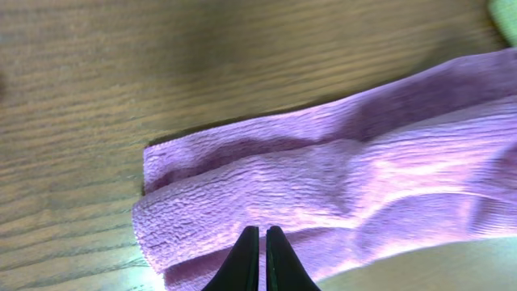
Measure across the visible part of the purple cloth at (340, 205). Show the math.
Real span ≈ 12.6 cm
Edge pixels: (317, 106), (354, 266)
Span in pixels = √((354 − 317)² + (266 − 106)²) = 164 px
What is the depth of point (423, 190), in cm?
18.2
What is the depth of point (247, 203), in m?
0.171
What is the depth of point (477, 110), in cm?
16.7
